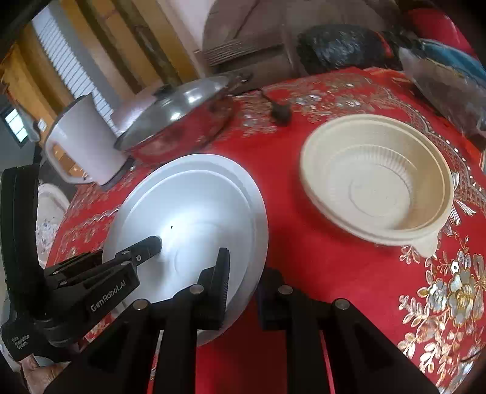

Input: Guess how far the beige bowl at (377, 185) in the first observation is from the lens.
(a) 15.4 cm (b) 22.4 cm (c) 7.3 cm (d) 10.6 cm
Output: (a)
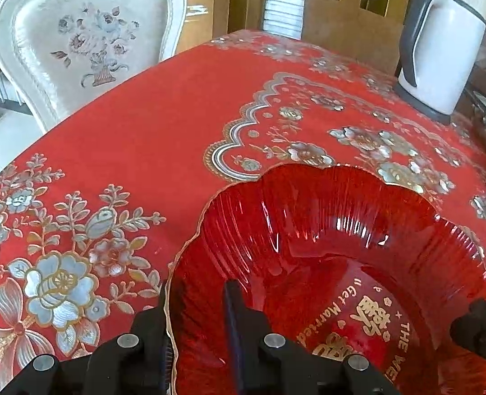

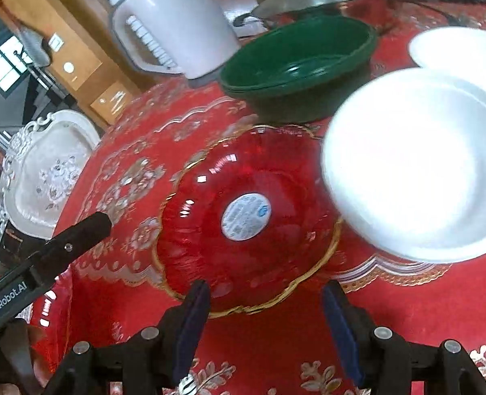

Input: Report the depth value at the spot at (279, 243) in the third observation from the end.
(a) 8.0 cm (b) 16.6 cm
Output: (b)
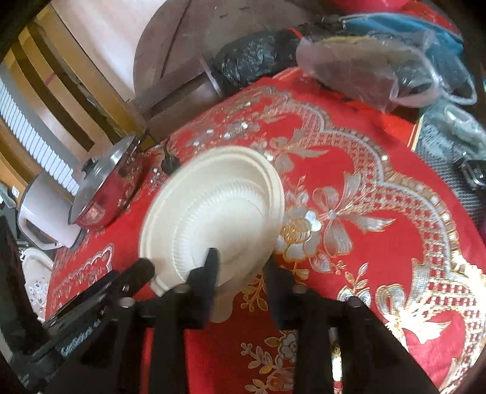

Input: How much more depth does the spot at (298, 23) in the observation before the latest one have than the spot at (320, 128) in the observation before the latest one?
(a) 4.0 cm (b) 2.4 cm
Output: (a)
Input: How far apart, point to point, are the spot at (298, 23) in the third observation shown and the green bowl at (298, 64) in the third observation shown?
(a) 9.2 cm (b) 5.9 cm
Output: (b)
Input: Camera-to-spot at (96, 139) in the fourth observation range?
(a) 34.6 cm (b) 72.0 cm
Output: (b)
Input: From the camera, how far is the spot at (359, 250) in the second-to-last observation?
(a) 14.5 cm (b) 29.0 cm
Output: (a)
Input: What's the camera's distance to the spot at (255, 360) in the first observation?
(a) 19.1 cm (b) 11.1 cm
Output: (b)
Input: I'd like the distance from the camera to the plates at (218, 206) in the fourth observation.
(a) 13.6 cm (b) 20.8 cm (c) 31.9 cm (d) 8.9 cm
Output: (b)
